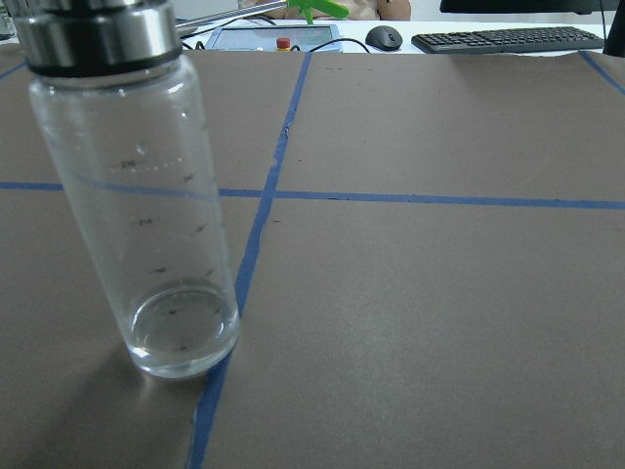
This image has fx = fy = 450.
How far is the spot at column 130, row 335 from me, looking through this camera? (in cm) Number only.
21.6

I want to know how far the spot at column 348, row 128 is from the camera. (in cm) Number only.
47.1

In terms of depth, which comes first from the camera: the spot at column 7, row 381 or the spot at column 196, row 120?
spot at column 196, row 120

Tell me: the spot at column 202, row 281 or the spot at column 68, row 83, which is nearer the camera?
spot at column 68, row 83

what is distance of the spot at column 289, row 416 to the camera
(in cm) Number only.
21.3

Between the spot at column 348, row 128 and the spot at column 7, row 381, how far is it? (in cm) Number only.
36.0

